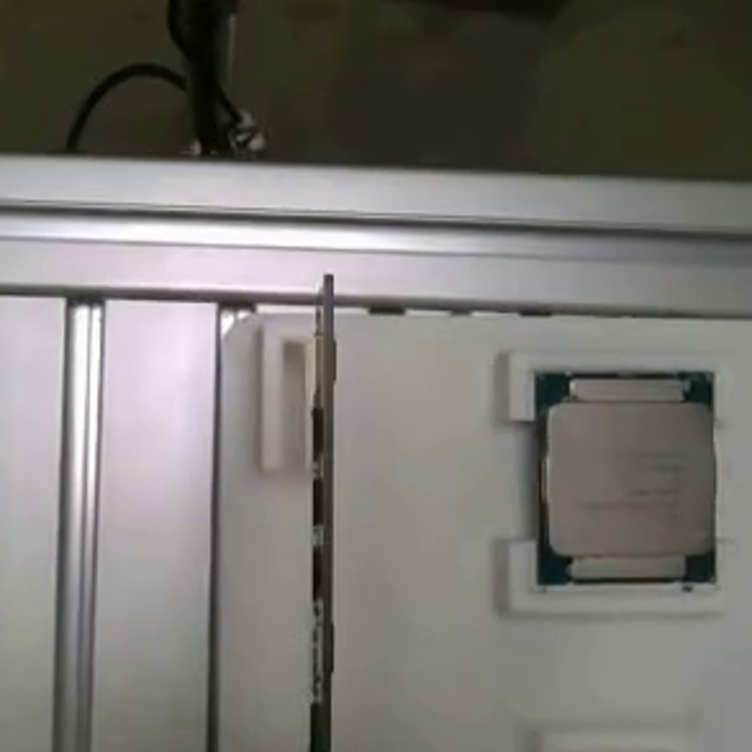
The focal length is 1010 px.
Question: Is the processor chip's width under 1 in? (yes/no)
Answer: No.

